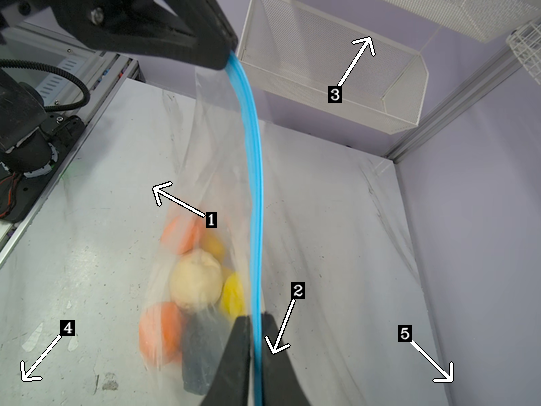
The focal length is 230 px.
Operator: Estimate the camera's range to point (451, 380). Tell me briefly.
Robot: The depth is 17.4 inches.
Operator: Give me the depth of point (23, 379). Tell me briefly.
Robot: 9.8 inches.
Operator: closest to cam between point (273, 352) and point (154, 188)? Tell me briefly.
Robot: Going with point (273, 352).
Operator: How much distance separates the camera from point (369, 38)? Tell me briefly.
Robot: Estimated at 16.7 inches.
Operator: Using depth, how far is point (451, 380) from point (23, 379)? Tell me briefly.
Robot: Roughly 25.5 inches in a straight line.
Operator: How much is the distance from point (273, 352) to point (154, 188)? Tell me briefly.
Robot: Looks like 15.7 inches.
